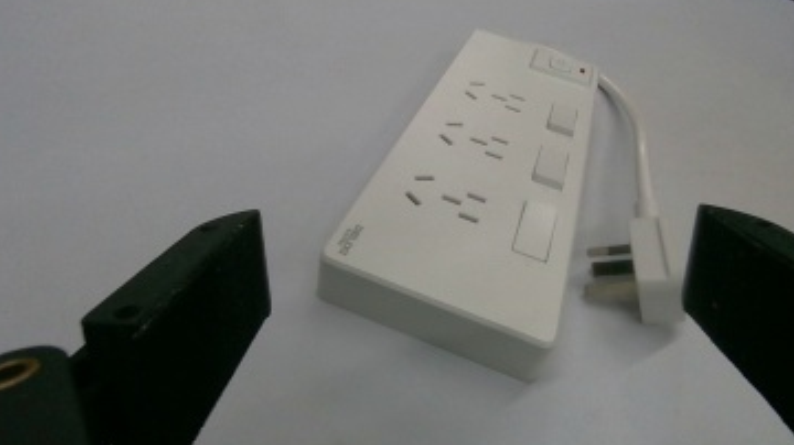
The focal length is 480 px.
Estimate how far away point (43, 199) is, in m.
0.19
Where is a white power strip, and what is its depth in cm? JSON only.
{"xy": [477, 183], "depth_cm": 20.5}
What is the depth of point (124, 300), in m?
0.07
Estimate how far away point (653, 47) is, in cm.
40.6
